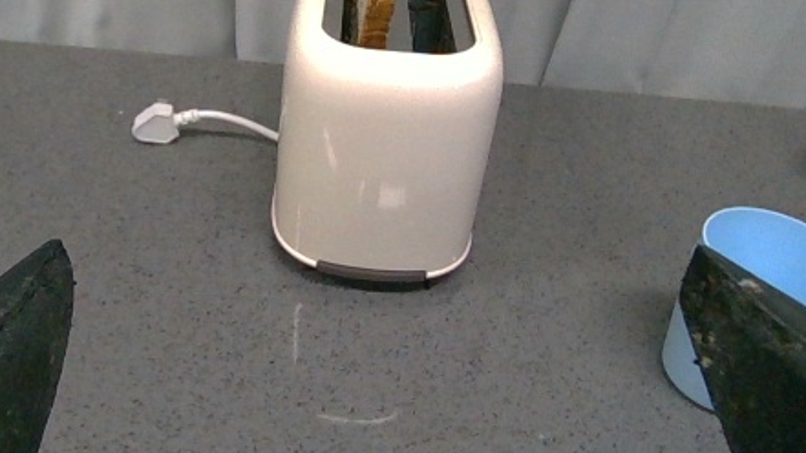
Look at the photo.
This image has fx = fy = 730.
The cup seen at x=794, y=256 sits 0.421 metres from the gripper's fingertips.
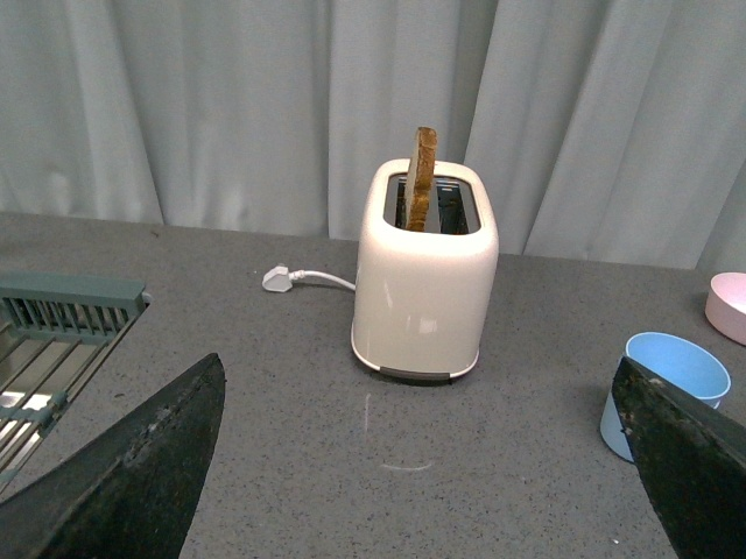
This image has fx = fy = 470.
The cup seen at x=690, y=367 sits 0.421 metres from the gripper's fingertips.
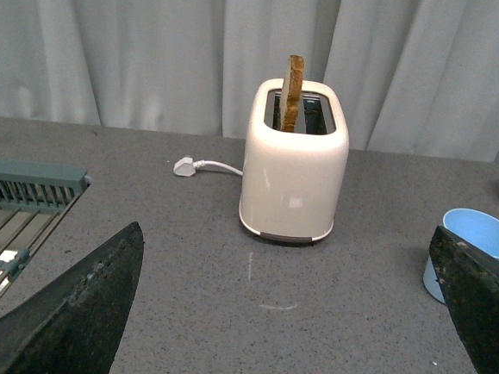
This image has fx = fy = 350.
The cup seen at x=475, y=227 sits 0.419 metres from the gripper's fingertips.
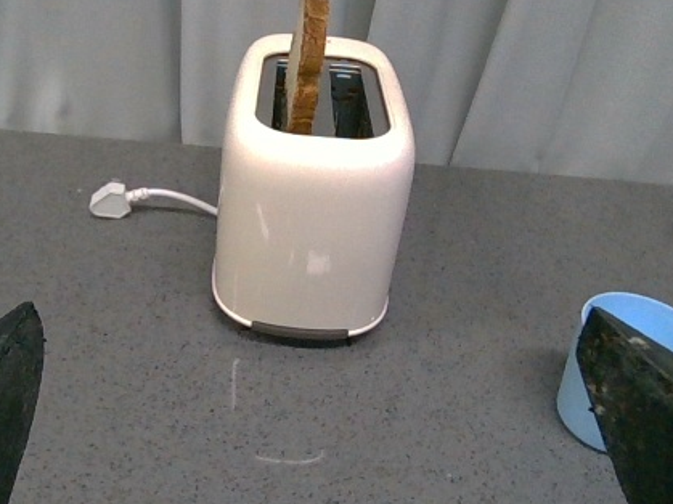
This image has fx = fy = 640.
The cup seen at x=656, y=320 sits 0.414 metres from the gripper's fingertips.
